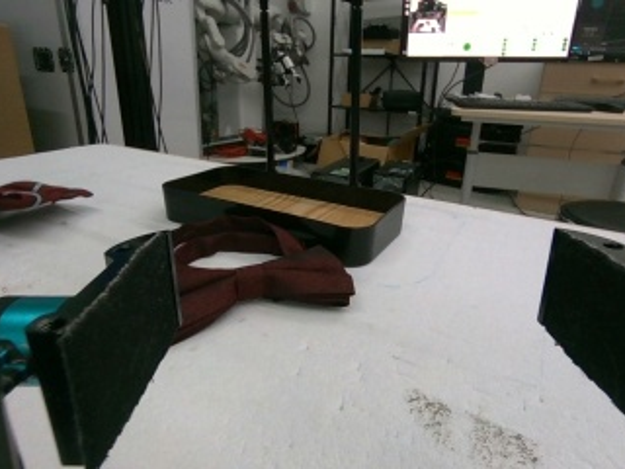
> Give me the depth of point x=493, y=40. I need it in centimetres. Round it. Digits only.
154
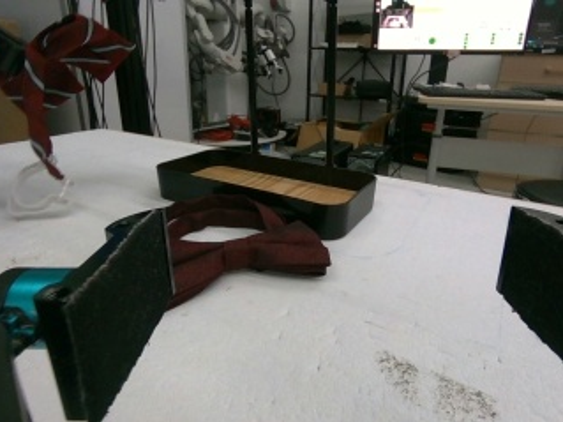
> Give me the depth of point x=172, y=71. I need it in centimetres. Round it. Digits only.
246
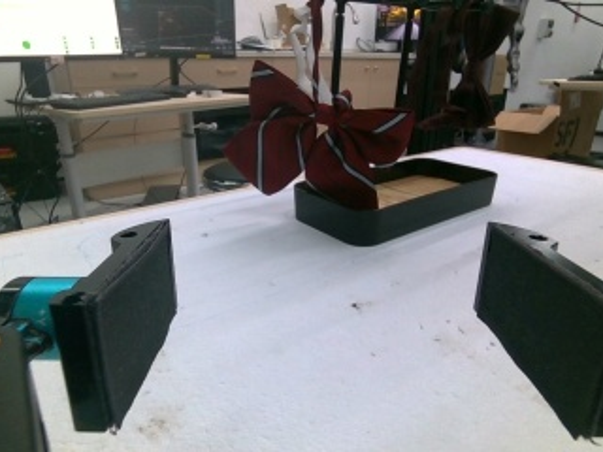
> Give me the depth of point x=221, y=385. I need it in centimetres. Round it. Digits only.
18
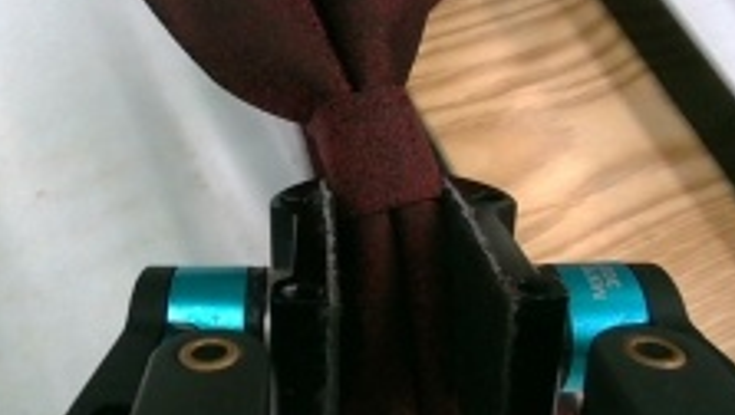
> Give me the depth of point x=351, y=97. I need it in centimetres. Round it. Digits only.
9
